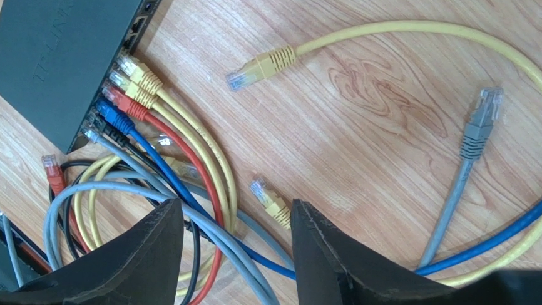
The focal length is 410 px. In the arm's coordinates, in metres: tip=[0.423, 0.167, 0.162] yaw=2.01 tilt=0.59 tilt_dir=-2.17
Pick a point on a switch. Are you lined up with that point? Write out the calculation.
Switch: at (62, 26)
Where the gripper would land: (305, 112)
Error right in the picture ≈ -0.174 m
Error up in the picture ≈ 0.055 m
Picture right, in the arm's axes = (cos(yaw), sin(yaw)) = (cos(2.01), sin(2.01)) = (-0.425, 0.905)
Picture up, in the arm's axes = (-sin(yaw), cos(yaw)) = (-0.905, -0.425)
Move = error right × picture right + error up × picture up = -0.174 × (-0.425, 0.905) + 0.055 × (-0.905, -0.425) = (0.024, -0.181) m
New position = tip + move = (0.423, 0.167) + (0.024, -0.181) = (0.447, -0.014) m
Distance to move = √(0.024² + (-0.181)²) = 0.183 m
Lined up (within 0.02 m)? 0.183 ≥ 0.02, so no
